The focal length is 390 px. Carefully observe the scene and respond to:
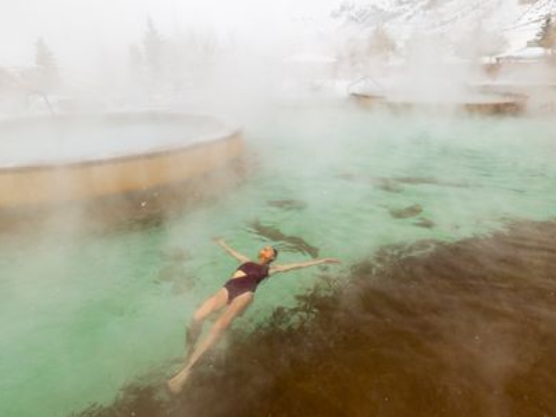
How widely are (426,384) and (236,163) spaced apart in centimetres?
628

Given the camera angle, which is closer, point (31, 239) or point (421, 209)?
point (31, 239)

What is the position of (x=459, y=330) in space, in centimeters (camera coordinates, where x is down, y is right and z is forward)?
(105, 156, 334)

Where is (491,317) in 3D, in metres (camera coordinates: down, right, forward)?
(0.98, 1.92, 3.49)

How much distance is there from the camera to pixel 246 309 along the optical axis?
3.78 metres

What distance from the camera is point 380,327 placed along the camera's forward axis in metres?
3.41

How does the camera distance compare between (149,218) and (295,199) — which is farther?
(295,199)

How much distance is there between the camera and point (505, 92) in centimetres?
1800

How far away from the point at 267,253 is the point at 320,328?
97 cm

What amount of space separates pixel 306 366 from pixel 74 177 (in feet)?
15.0

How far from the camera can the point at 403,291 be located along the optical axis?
3.97m

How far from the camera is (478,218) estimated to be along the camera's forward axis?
229 inches

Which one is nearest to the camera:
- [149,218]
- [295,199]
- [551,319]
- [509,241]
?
[551,319]

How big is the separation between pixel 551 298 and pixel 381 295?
1.62 meters

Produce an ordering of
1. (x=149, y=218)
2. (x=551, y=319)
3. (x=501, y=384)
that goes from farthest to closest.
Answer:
(x=149, y=218) > (x=551, y=319) > (x=501, y=384)

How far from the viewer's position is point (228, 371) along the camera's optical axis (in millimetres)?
2944

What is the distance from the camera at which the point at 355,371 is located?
2913 millimetres

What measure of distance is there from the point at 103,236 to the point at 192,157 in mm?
2092

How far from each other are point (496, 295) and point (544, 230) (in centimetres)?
221

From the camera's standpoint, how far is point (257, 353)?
10.3 ft

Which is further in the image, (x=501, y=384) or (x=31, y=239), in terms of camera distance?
(x=31, y=239)

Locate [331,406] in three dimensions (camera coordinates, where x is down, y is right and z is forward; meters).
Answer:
(1.34, 0.36, 2.62)

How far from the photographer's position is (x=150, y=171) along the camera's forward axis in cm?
634
